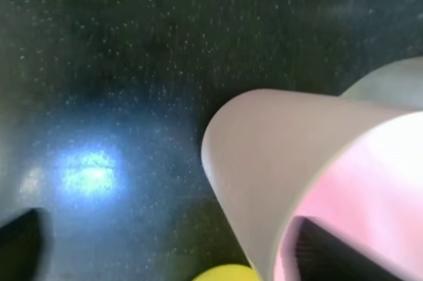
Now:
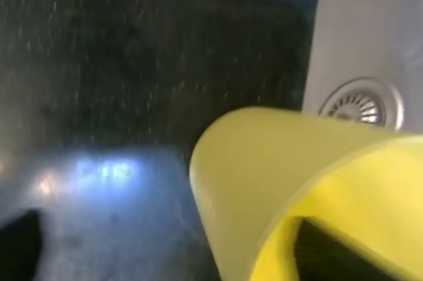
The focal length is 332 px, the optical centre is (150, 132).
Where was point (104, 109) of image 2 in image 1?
[110, 274]
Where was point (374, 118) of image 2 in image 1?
hidden
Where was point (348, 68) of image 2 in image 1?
hidden
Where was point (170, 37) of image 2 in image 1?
[167, 219]
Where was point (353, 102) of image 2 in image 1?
hidden
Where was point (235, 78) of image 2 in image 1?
[218, 243]
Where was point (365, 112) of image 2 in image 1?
hidden
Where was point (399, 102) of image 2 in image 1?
hidden
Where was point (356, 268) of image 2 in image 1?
on the gripper
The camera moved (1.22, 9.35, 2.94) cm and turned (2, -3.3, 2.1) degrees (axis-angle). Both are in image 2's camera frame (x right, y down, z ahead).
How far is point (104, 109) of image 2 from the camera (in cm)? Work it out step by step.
Same point in image 1: (110, 274)
Lens distortion: small
Corrected for the turn = (110, 274) rotated by (-2, 3.3, -2.1) degrees = (134, 288)
Parallax in y = 288 - 109 = 179 px
Pixels from centre = 288 - 132 = 156 px
Depth = (focal length × move down - pixels from centre × move ahead) / parallax = (332 × 9.35 - 156 × 2.94) / 179 = (3104.2 - 458.64) / 179 = 2645.56 / 179 = 14.8 cm
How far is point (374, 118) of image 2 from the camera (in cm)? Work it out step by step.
Same point in image 1: hidden, so can't triangulate
Depth ≈ 17.3 cm
